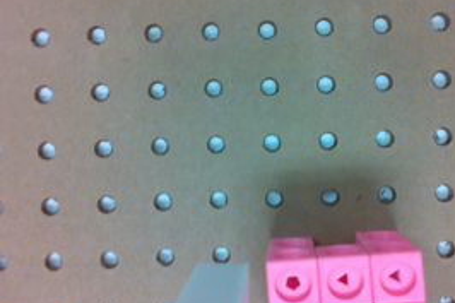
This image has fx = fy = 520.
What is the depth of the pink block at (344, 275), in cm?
19.0
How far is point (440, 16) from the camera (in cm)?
23.3
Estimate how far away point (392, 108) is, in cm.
23.2
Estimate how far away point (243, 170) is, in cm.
23.4
